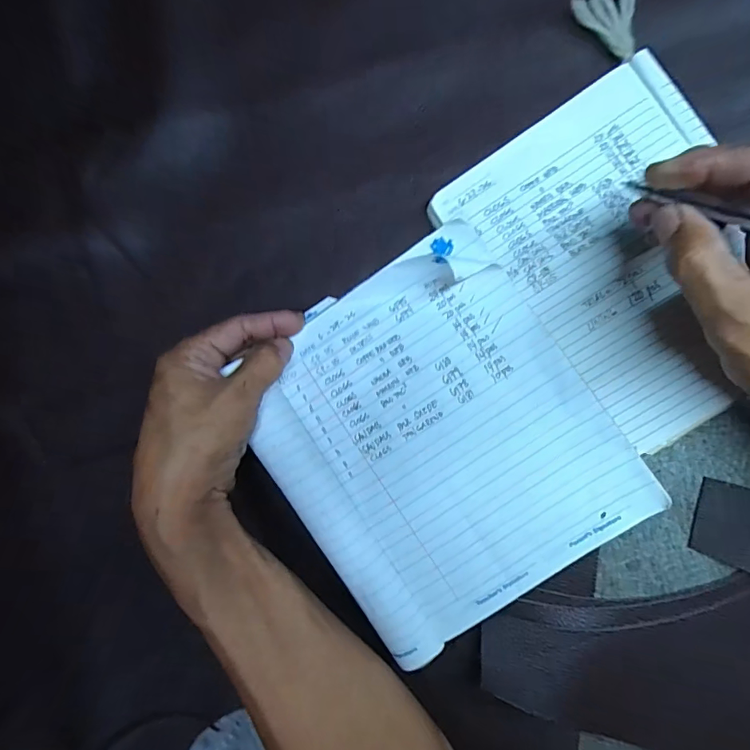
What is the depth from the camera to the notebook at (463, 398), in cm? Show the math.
Edges: (252, 452), (713, 138)
Actual size parallel to the image plane ≈ 32.4 cm
Apparent size = sqrt((713 - 252)^2 + (452 - 138)^2) = 558 px
Focal length ≈ 460 px
Depth = focal length * actual size / apparent size = 460 * 32.4 / 558 = 26.7 cm
